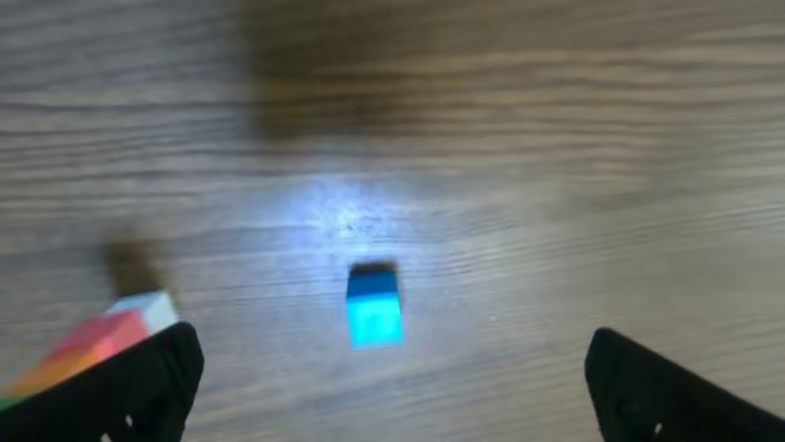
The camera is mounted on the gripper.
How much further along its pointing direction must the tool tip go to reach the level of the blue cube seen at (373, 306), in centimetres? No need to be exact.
Still 9 cm.
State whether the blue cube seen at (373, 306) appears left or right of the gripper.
That's left.
